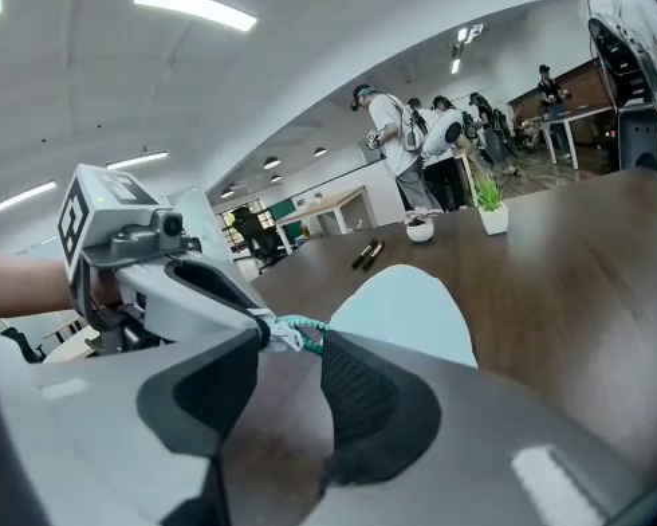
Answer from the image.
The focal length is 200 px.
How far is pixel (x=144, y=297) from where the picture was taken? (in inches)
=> 3.7 in.
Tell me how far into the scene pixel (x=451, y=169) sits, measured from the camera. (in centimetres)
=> 213.7 cm.
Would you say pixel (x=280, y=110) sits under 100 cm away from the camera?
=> No.
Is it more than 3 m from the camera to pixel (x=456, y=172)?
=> No.
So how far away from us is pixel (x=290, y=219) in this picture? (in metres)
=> 2.424 m.
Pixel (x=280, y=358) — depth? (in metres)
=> 0.292 m.
